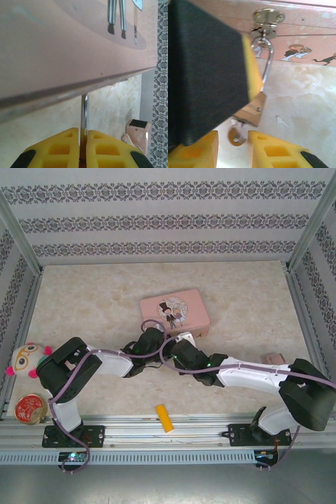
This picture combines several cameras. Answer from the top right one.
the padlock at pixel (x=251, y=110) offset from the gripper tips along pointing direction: 0.01m
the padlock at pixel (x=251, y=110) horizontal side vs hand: right
